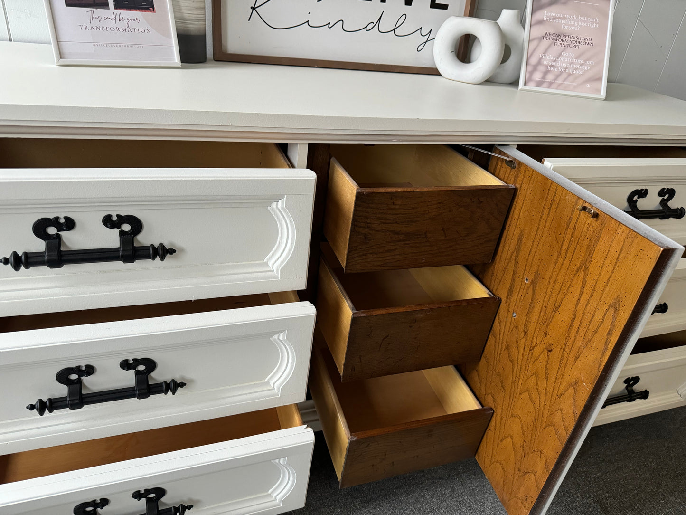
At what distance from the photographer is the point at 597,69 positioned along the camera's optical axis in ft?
3.18

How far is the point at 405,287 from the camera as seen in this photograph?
41.1 inches

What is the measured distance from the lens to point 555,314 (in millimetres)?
648

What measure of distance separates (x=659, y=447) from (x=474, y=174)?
3.00 feet

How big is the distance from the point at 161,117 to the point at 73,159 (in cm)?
35

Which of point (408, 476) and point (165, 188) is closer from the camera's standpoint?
point (165, 188)

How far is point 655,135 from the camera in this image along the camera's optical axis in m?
0.82

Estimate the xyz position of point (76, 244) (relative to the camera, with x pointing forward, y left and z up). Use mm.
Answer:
(547, 321, 16)

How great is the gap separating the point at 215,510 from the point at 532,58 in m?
1.05

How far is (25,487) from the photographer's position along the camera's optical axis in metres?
0.57

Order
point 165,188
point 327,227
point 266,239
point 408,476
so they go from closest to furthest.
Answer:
point 165,188 → point 266,239 → point 327,227 → point 408,476

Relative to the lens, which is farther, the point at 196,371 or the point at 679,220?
the point at 679,220

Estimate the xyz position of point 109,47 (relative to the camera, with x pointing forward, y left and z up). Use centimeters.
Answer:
(73, 38, 34)

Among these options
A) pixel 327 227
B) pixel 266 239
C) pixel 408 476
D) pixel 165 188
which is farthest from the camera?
pixel 408 476

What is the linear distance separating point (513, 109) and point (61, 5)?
741 millimetres

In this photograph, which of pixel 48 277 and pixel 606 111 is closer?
pixel 48 277

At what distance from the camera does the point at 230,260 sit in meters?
0.63

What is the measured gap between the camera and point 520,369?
74cm

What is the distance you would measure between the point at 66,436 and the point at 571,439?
695 millimetres

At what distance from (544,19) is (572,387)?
75cm

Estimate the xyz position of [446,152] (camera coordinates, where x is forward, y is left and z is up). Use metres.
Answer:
(0.87, -0.20, 0.20)

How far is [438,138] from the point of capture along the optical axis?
0.68 m

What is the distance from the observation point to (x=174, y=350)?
62 cm
